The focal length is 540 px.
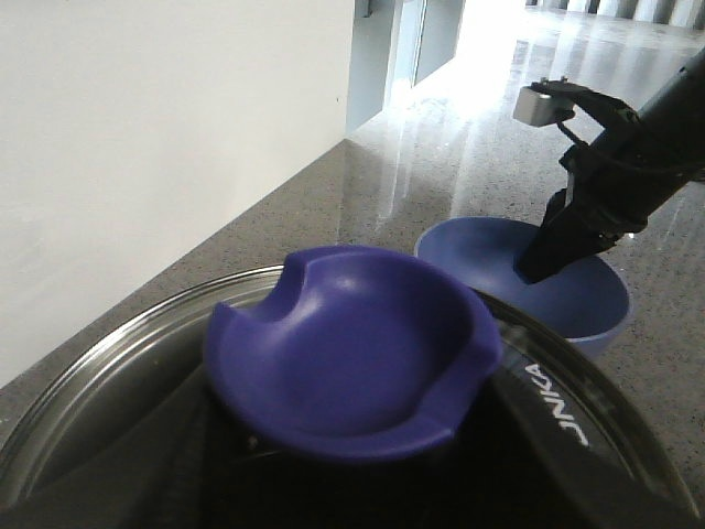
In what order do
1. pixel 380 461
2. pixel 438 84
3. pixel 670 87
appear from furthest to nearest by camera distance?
pixel 438 84
pixel 670 87
pixel 380 461

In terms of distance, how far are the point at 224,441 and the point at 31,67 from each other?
11.58 inches

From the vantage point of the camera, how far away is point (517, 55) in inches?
50.55

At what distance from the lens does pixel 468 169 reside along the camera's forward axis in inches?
27.98

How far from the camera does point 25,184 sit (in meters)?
0.325

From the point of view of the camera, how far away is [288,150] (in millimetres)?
619

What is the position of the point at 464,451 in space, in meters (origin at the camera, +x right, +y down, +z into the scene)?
(0.021, 0.039, 0.102)

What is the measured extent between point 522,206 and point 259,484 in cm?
57.8

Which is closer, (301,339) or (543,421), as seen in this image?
(543,421)

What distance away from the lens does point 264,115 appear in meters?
0.549

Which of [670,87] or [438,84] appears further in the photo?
[438,84]

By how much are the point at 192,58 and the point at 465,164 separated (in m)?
0.407

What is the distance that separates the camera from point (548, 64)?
123.1cm

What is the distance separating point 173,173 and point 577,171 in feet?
1.028

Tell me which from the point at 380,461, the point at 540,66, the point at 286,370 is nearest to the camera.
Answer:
the point at 380,461

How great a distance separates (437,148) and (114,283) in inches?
19.15

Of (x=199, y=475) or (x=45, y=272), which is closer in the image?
(x=199, y=475)

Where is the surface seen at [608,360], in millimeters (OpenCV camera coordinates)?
(196, 91, 421)

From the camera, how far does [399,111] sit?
0.878 metres

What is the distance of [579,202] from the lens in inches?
15.65

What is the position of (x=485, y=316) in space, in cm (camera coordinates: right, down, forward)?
(2.6, 1.5, 10.9)

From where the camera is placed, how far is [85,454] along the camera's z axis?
5.99 inches

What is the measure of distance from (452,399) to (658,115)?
0.347 metres
